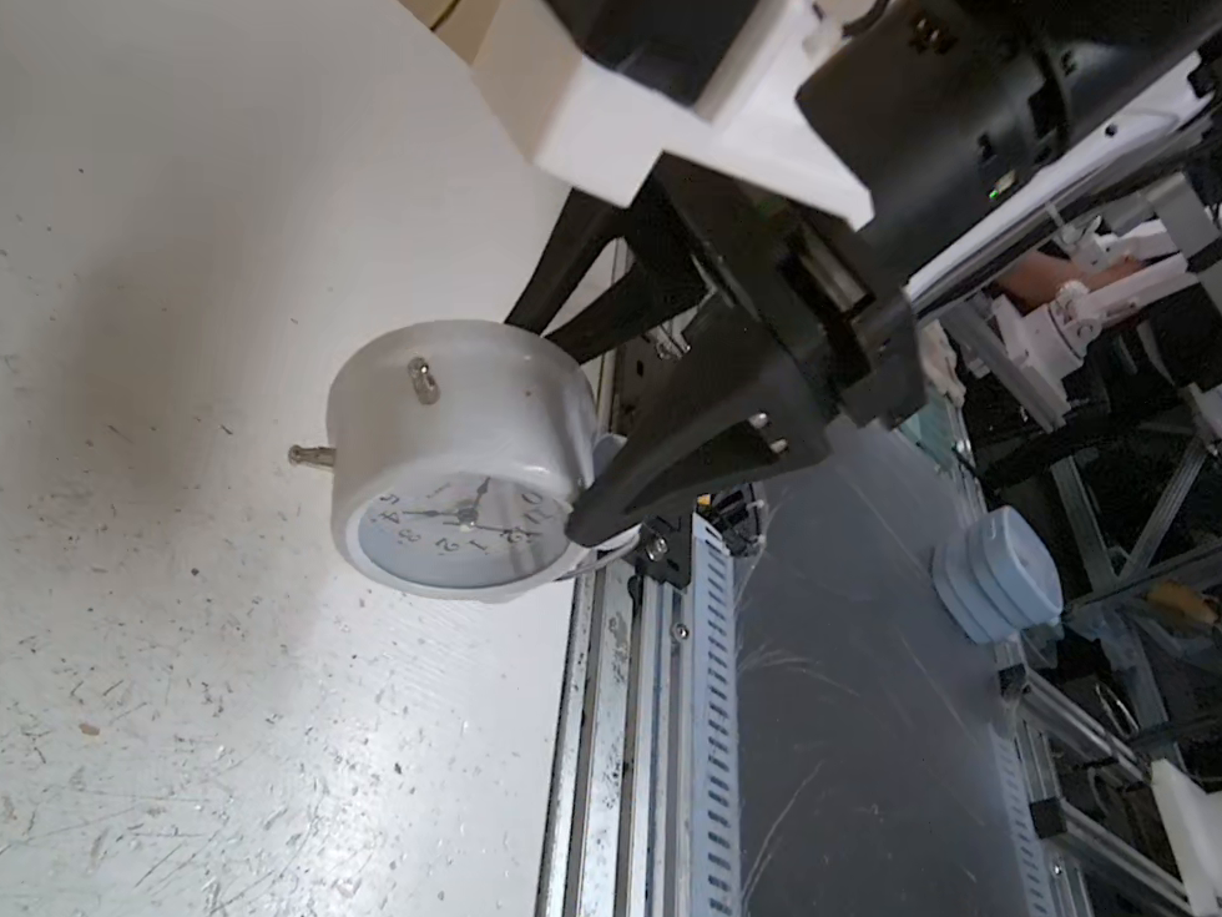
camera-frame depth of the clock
227mm
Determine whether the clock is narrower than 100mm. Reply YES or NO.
YES
